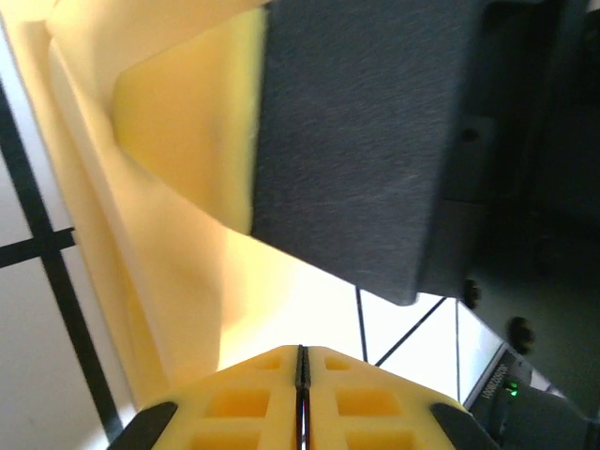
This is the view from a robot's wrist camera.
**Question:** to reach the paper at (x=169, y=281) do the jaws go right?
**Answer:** no

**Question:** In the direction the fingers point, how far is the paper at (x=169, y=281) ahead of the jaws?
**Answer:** The paper at (x=169, y=281): 1cm.

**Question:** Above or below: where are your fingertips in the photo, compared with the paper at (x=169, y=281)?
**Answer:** The fingertips appear below the paper at (x=169, y=281) in the photo.

